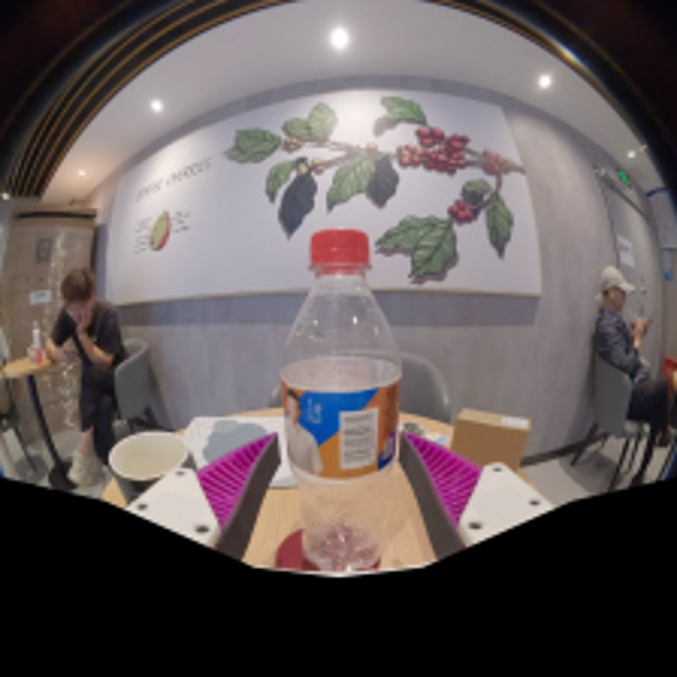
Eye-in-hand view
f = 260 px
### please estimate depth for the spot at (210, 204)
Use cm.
128 centimetres.

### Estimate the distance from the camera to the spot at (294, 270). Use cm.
124 centimetres.

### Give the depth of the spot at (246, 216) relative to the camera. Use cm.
125 centimetres.

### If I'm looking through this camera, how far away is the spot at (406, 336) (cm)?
123 centimetres.

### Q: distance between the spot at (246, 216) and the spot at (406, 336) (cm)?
104 centimetres.

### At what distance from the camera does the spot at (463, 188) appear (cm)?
104 centimetres.

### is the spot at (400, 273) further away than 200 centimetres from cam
No.

